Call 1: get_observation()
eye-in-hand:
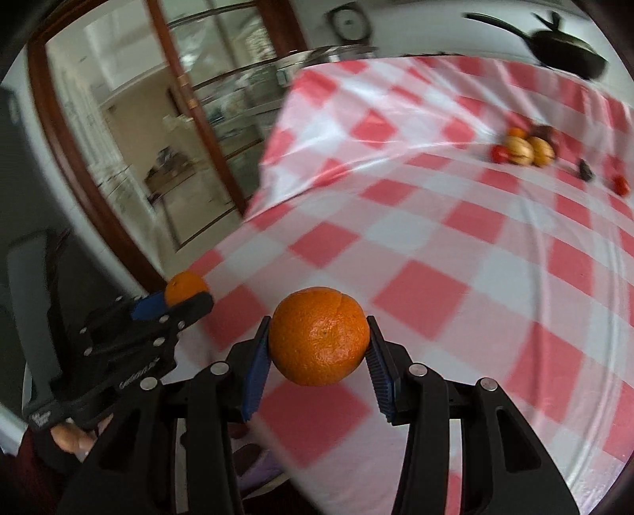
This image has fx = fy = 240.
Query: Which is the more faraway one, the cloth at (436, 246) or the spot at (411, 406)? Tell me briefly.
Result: My answer is the cloth at (436, 246).
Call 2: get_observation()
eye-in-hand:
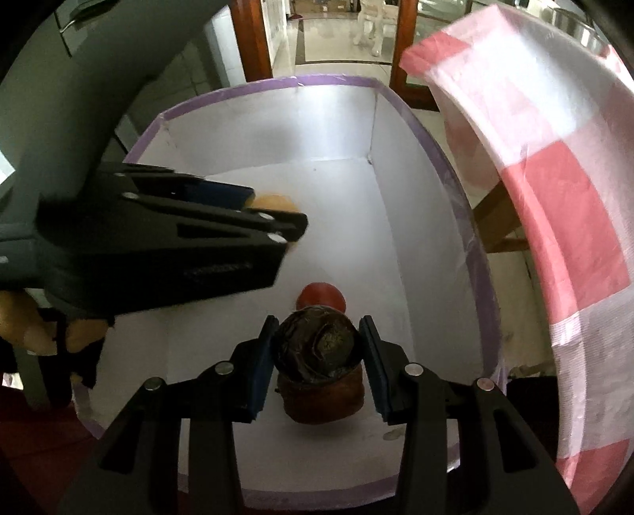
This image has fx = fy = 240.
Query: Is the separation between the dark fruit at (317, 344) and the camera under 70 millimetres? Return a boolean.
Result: False
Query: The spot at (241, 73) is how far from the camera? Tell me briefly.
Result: Close to 889 millimetres.
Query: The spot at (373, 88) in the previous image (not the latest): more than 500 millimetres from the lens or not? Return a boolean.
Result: False
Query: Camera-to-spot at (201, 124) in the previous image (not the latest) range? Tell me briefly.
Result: Depth: 1091 millimetres.
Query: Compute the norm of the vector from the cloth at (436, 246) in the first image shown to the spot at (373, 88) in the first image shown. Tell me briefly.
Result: Just about 273 millimetres.
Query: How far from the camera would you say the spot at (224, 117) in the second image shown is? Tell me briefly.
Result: Estimated at 220 millimetres.
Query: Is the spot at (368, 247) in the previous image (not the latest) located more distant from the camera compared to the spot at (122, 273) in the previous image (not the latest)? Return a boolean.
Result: False
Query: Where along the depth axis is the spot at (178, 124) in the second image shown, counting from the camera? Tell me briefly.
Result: 206 millimetres or so.
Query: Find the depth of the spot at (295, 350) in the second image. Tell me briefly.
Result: 96 millimetres from the camera.
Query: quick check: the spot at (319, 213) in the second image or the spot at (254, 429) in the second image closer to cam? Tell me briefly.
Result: That's the spot at (254, 429) in the second image.
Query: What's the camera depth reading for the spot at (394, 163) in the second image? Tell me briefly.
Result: It's about 210 millimetres away.
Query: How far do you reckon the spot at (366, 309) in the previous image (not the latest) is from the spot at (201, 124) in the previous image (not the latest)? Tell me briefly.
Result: Somewhere around 1401 millimetres.
